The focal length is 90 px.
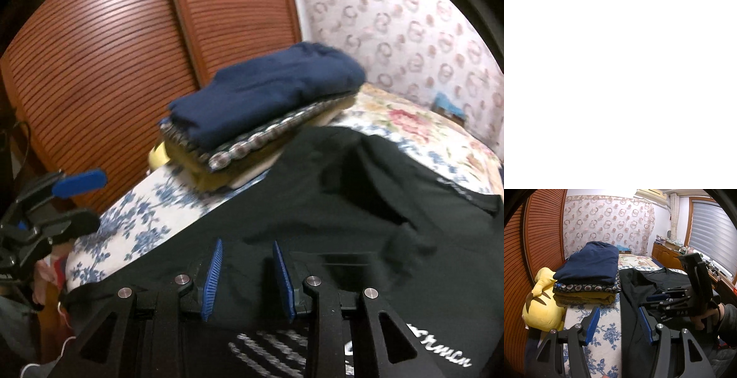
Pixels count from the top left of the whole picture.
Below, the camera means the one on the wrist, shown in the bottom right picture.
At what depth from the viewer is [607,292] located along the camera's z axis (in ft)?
0.673

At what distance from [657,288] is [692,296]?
189 millimetres

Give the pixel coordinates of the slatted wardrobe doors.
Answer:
(537, 240)

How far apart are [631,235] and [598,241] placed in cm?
78.5

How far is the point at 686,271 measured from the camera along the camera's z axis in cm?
10.7

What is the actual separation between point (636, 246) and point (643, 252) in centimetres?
27.9

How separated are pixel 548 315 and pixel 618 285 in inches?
13.29

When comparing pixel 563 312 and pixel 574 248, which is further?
pixel 574 248

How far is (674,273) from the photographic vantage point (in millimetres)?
442

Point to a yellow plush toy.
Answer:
(540, 305)

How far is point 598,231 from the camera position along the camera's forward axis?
169.9cm

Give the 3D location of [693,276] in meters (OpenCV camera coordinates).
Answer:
(0.112, -0.013, 0.101)

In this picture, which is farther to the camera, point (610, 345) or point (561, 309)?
point (561, 309)

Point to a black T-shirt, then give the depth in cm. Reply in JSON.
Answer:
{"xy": [635, 288], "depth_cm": 28.2}

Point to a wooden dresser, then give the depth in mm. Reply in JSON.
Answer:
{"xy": [667, 256], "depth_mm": 1727}

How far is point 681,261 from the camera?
110 millimetres

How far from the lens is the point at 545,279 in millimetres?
344

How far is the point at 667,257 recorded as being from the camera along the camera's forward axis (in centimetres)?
172.0

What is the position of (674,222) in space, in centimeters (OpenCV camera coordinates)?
(135.6, -157.3, 150.8)

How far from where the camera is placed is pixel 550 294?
36.2 centimetres

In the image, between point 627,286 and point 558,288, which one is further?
point 627,286
